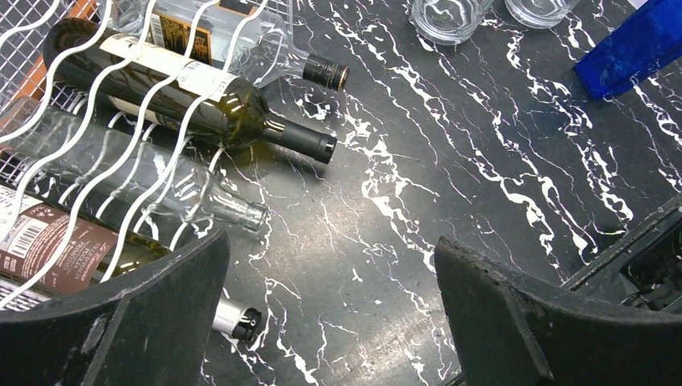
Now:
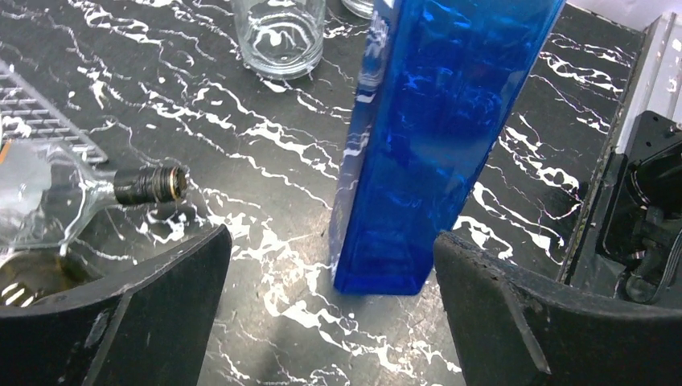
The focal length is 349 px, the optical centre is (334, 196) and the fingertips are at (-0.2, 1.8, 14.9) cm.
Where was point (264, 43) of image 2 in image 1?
[431, 8]
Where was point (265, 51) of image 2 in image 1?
[430, 14]
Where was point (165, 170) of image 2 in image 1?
[340, 66]
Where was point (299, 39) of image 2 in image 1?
[458, 15]
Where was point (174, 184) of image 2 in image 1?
[343, 77]
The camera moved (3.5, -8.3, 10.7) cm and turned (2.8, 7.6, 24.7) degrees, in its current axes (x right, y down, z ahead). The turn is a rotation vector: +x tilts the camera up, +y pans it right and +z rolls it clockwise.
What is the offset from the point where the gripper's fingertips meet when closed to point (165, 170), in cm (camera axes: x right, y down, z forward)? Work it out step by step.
Match in image 1: (340, 66)
Lens distortion: small
Corrected for the turn = (340, 66) rotated by (-2.8, -7.6, -24.7) degrees = (244, 102)
Parallax in x = 244 − 165 = 79 px
Pixels from centre = 244 − 334 = -90 px
Depth = (focal length × move right − pixels from centre × move ahead) / parallax = (349 × 3.5 − (-90) × 10.7) / 79 = (1221.5 − (-963)) / 79 = 2184.5 / 79 = 27.7 cm
Right of the camera = (x − centre x) × depth / focal length = (165 − 334) × 27.7 / 349 = -13.4 cm
Down from the camera = (y − centre y) × depth / focal length = (170 − 196) × 27.7 / 349 = -2.1 cm
Offset = (right, down, depth) − fingertips = (-13.4, -2.1, 27.7) − (-0.2, 1.8, 14.9) = (-13.2, -3.9, 12.8) cm
Between the fingers? no
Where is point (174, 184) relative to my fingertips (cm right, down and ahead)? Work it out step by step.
Match in image 1: (343, 77)
Lens distortion: small
Corrected for the turn = (343, 77) rotated by (-2.8, -7.6, -24.7) degrees = (251, 111)
Parallax in x = 251 − 174 = 77 px
Pixels from centre = 251 − 334 = -83 px
Depth = (focal length × move right − pixels from centre × move ahead) / parallax = (349 × 3.5 − (-83) × 10.7) / 77 = (1221.5 − (-888.1)) / 77 = 2109.6 / 77 = 27.4 cm
Right of the camera = (x − centre x) × depth / focal length = (174 − 334) × 27.4 / 349 = -12.6 cm
Down from the camera = (y − centre y) × depth / focal length = (184 − 196) × 27.4 / 349 = -0.9 cm
Offset = (right, down, depth) − fingertips = (-12.6, -0.9, 27.4) − (-0.2, 1.8, 14.9) = (-12.4, -2.7, 12.5) cm
Between the fingers? no
